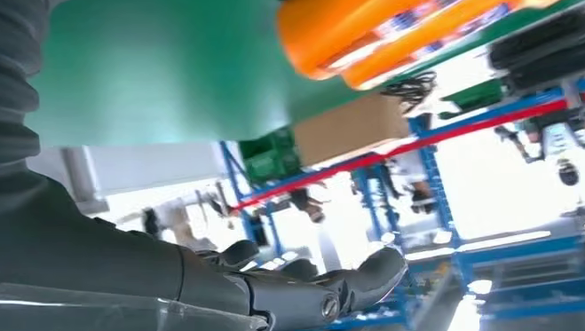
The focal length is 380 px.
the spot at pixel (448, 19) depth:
387 millimeters
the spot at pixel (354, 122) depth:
903 millimeters
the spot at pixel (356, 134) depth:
908 millimeters
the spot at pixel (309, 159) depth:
967 millimeters
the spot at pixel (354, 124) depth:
904 millimeters
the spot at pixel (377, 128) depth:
885 millimeters
